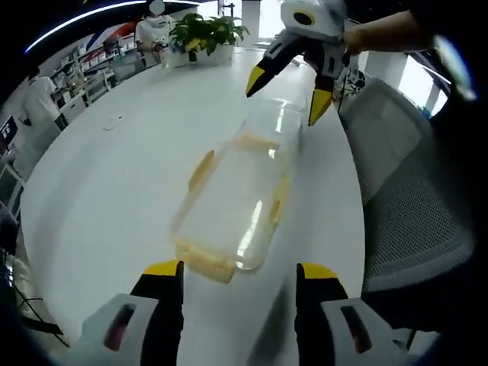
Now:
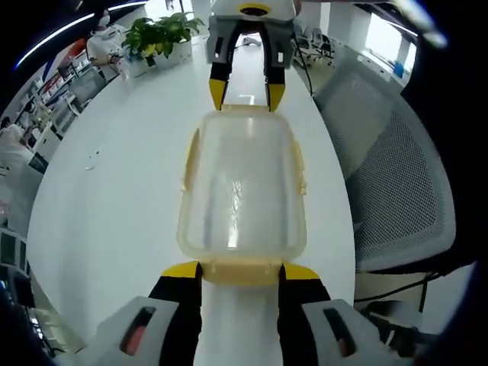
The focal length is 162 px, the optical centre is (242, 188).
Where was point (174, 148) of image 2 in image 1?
[194, 129]
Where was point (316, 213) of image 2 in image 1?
[328, 221]
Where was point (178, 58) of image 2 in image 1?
[219, 58]
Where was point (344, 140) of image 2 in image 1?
[365, 161]
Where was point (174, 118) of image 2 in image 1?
[202, 105]
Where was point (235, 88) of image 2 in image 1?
[267, 94]
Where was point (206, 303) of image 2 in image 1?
hidden
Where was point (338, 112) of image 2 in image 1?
[363, 134]
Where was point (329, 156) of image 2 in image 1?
[349, 170]
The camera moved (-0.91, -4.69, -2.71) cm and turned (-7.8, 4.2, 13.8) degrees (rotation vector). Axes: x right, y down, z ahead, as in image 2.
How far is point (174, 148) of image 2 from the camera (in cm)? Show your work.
Same point in image 1: (194, 129)
Lens distortion: too large to triangulate
Depth by eye ~ 29.4 cm
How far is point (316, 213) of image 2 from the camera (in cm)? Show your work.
Same point in image 1: (328, 221)
Lens distortion: too large to triangulate
Depth by eye ~ 22.3 cm
